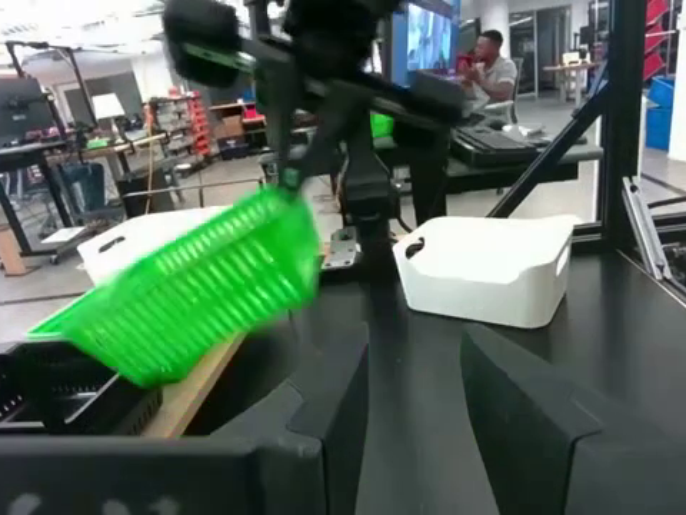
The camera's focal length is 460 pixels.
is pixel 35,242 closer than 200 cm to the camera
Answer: No
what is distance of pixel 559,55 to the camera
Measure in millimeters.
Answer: Around 3875 mm
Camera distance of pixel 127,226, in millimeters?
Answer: Around 626 mm
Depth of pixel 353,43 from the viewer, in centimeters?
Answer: Around 28 cm
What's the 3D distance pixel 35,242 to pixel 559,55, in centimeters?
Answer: Around 451 cm
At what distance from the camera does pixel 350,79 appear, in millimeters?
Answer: Around 292 mm
